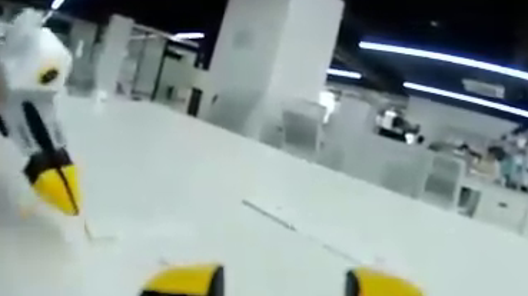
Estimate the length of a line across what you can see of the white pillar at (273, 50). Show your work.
True span ≈ 124.8 cm
Opposite edges: (219, 36), (328, 66)
Span in the image = √((328 − 219)² + (66 − 36)²) = 113 px
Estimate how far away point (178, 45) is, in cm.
496.2
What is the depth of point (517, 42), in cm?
290.4
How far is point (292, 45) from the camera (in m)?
2.83
